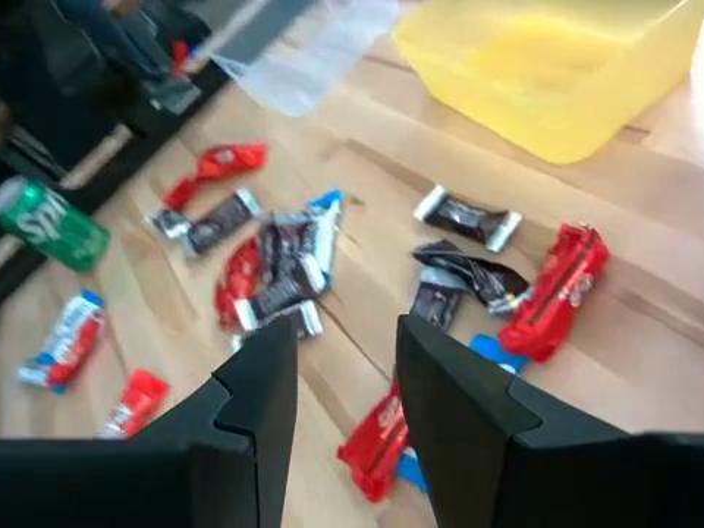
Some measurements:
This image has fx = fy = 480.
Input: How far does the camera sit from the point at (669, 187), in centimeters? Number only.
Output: 29.2
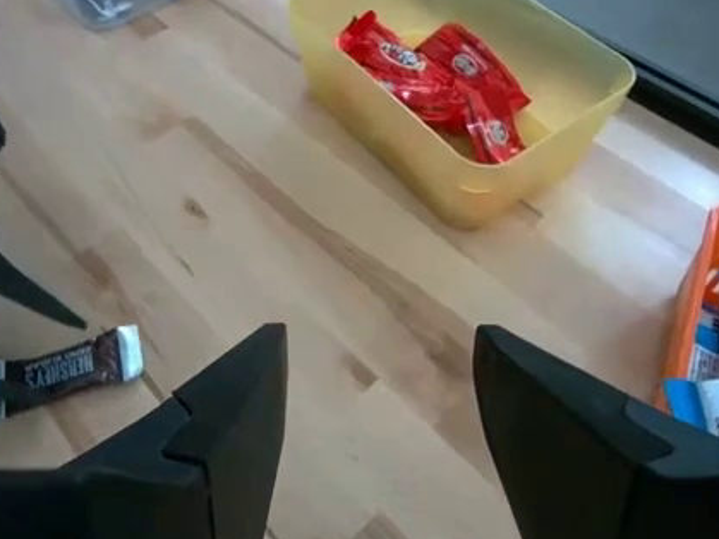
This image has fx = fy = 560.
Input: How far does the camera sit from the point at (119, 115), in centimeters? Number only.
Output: 38.0
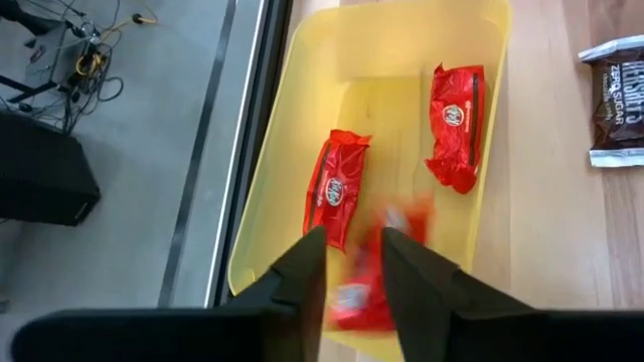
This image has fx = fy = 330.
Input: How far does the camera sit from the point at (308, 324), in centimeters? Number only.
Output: 6.4
